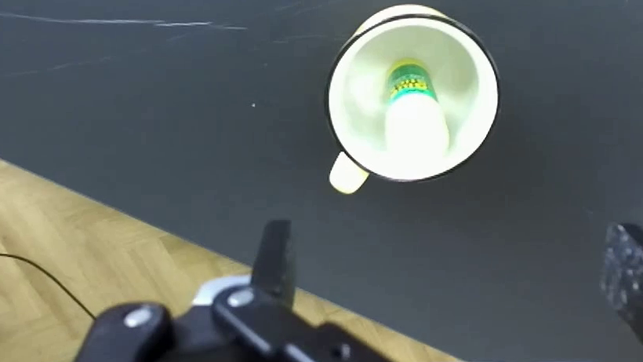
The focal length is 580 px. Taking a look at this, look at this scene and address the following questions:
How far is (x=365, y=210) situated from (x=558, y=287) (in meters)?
0.167

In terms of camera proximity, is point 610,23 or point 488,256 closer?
point 610,23

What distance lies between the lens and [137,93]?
420 millimetres

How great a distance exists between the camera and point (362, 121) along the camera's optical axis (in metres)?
0.329

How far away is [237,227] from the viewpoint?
1.496 feet

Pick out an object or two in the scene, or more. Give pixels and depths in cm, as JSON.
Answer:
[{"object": "scratched black table", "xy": [76, 74], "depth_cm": 41.8}, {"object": "glue stick", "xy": [415, 107], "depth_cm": 30.1}]

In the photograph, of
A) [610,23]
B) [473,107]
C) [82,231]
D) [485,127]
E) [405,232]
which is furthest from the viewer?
[82,231]

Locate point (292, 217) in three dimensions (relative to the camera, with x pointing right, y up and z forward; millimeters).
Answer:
(-23, -29, 448)

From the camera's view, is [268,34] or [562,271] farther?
[562,271]

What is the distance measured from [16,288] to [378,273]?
126.8 cm

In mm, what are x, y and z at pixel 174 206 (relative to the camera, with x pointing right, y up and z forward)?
(-114, -20, 454)

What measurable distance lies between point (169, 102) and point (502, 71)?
0.235m

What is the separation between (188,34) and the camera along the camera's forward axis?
1.308 ft

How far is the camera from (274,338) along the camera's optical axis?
0.098 metres

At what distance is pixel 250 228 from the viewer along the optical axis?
1.495 ft

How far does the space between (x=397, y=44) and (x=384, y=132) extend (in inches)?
2.77

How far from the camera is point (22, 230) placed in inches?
53.73

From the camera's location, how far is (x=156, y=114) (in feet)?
1.394
